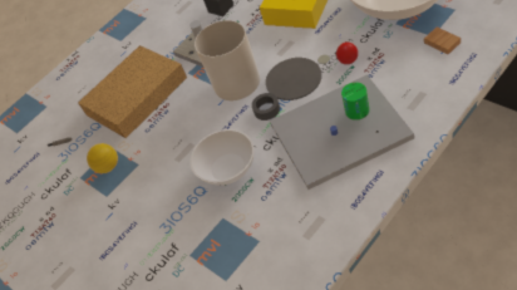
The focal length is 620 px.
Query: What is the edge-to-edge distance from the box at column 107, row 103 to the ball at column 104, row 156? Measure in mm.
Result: 39
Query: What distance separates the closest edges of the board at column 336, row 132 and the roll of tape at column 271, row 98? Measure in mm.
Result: 12
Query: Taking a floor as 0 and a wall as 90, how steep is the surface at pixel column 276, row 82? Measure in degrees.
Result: 0
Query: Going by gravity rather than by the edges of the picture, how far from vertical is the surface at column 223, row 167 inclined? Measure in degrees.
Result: 90
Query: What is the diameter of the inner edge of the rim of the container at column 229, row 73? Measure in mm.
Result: 88
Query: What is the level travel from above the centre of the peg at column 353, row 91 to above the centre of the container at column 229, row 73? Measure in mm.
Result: 247
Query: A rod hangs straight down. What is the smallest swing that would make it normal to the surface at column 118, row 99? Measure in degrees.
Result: 0
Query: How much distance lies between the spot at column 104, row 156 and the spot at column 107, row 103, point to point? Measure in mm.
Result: 132
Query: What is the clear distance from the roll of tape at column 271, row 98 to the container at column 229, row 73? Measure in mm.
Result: 30
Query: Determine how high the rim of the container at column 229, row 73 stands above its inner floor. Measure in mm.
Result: 108
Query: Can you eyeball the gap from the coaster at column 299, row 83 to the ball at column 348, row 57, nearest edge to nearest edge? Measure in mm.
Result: 34
